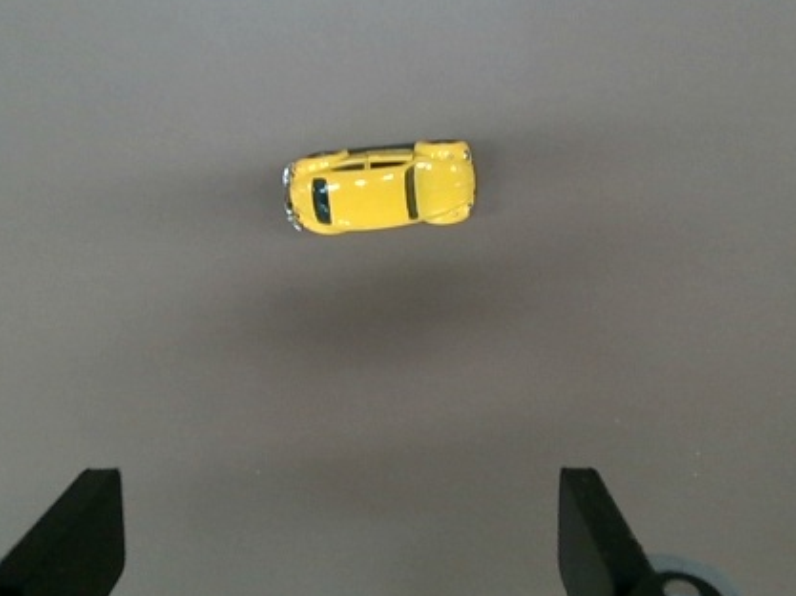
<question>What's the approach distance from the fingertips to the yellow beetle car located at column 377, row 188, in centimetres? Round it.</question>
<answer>For the fingertips to be even with the yellow beetle car located at column 377, row 188, the arm must advance 25 centimetres.</answer>
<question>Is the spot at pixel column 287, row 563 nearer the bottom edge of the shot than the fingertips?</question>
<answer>Yes.</answer>
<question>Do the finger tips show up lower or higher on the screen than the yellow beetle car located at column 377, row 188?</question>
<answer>The finger tips are lower in the photo.</answer>
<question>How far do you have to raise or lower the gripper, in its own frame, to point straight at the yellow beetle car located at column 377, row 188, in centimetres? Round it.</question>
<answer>The up/down move of the end effector in its own frame that lines it up with the yellow beetle car located at column 377, row 188 is 5 centimetres up.</answer>
